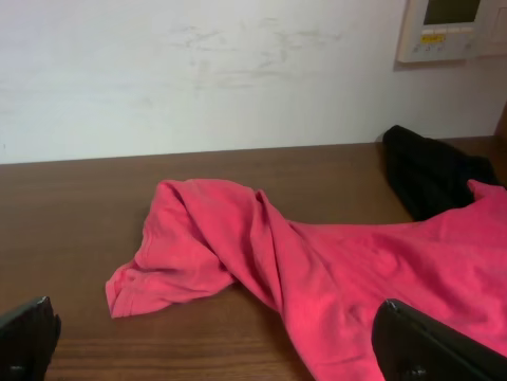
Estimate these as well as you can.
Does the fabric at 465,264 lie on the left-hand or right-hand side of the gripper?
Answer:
Right.
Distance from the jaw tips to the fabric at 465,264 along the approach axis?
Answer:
17.8 centimetres.
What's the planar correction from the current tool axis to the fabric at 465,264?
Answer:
Right: 22.2 centimetres and down: 11.5 centimetres.
